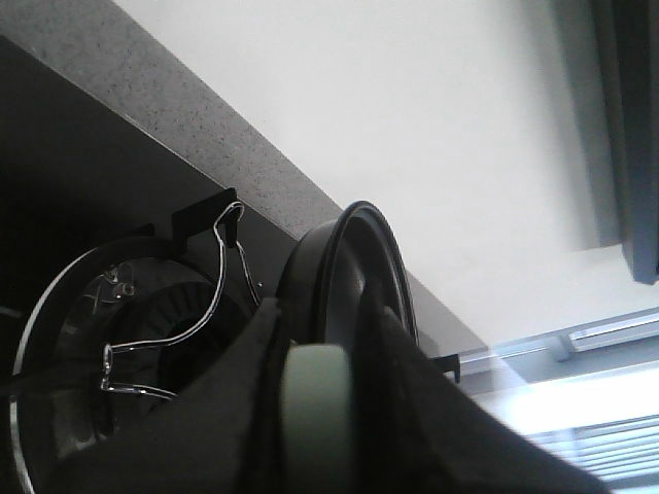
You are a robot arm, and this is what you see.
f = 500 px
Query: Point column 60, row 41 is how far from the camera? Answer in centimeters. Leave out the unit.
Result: 31.4
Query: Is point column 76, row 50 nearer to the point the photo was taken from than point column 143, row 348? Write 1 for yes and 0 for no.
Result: 0
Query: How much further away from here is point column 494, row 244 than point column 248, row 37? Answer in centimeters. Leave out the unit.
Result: 36.1
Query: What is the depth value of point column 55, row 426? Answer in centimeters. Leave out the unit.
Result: 21.5
